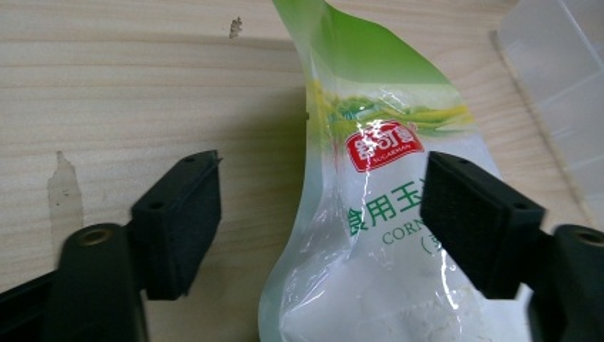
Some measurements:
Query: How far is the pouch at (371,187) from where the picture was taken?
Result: 12.6 cm
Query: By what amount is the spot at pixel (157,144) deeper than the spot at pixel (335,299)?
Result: 2.5 cm
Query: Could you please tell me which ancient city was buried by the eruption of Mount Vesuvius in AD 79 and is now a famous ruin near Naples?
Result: The city was Pompeii.
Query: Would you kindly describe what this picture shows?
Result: A green and white plastic packet with a red label lies on a pale wooden surface between two black gripper fingers, with part of a translucent container at the right.
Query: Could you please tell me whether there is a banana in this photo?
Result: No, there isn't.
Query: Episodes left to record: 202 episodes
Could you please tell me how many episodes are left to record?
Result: There are 202 episodes left to record.
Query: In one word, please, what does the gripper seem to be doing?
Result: Grasping
